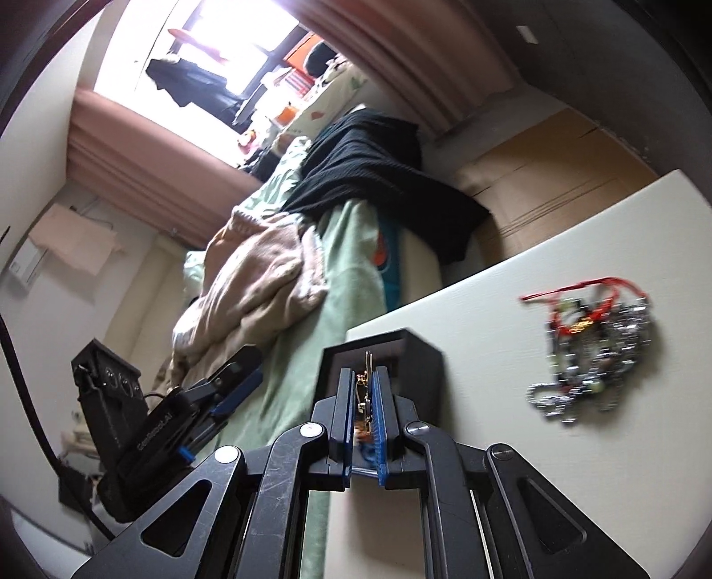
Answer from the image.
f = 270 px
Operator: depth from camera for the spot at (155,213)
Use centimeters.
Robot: 168.8
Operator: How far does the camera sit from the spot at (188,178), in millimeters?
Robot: 1469
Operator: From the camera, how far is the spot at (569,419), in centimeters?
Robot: 13.1
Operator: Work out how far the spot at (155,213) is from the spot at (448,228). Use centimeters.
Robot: 220.9
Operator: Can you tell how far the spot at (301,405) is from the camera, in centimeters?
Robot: 35.1
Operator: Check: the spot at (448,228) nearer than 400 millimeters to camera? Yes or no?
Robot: No
